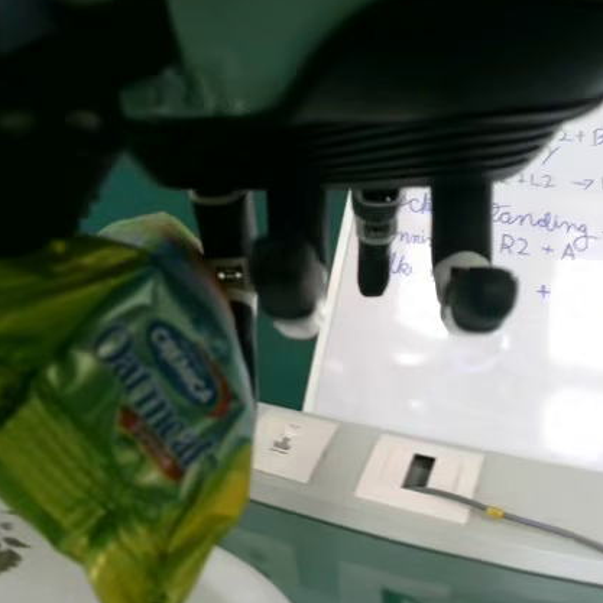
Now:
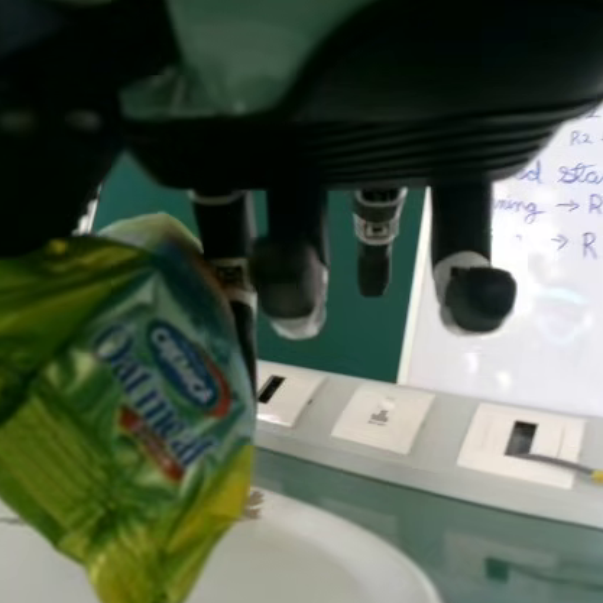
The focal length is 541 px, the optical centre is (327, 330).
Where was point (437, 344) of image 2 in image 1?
[344, 374]
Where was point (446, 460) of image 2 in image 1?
[344, 491]
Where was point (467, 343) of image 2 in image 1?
[373, 374]
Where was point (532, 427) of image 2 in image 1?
[431, 460]
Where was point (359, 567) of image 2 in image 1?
[236, 602]
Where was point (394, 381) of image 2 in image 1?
[299, 408]
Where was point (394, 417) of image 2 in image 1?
[295, 445]
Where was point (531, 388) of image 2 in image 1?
[433, 421]
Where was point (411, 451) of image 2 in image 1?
[310, 481]
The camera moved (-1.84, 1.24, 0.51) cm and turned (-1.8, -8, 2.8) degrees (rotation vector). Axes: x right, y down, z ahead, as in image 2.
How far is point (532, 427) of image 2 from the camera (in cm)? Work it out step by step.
Match in image 1: (431, 460)
Lens distortion: too large to triangulate
Estimated depth: about 50.7 cm
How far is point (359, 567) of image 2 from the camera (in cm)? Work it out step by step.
Match in image 1: (236, 602)
Lens distortion: too large to triangulate
Estimated depth: about 24.5 cm
